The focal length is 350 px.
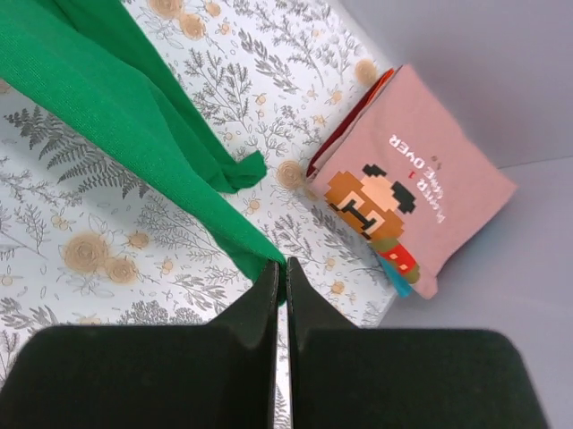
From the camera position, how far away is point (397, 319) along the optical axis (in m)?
0.53

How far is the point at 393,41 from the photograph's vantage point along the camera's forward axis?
530 mm

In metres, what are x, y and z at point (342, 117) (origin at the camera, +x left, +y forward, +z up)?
(-0.081, 0.511, 0.147)

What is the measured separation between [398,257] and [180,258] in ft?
0.89

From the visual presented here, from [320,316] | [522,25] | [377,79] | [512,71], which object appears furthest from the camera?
[377,79]

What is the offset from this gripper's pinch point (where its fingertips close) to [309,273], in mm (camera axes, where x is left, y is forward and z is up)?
(-33, 340, -58)

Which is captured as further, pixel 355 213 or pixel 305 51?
pixel 305 51

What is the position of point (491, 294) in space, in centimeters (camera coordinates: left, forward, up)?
(-27.0, 46.1, -10.1)

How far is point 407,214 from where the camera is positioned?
0.43 metres

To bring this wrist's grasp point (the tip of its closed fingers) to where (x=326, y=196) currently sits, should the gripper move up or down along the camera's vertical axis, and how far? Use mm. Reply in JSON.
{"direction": "up", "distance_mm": 46}

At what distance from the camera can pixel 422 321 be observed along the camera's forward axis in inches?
20.32

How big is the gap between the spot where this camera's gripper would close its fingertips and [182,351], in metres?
0.12

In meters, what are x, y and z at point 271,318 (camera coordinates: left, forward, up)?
(0.004, 0.084, -0.024)

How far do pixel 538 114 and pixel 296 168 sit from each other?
1.137 ft

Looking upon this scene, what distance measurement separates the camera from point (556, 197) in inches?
19.00

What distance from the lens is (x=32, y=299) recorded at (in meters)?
0.37

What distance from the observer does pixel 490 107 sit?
52.4 cm

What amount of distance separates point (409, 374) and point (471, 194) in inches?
20.19

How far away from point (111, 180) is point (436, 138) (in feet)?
1.33

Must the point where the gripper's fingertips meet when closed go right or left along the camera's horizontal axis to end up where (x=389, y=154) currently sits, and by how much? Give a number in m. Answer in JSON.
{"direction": "right", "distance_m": 0.129}

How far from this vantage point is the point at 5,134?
1.188 feet

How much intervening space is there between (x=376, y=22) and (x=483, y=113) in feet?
0.71

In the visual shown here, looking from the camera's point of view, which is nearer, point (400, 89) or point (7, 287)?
point (7, 287)

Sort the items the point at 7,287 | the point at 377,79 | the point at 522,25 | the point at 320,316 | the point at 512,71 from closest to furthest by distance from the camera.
the point at 320,316, the point at 7,287, the point at 522,25, the point at 512,71, the point at 377,79

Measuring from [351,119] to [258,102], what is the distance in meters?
0.14

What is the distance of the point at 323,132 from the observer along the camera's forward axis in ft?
1.64
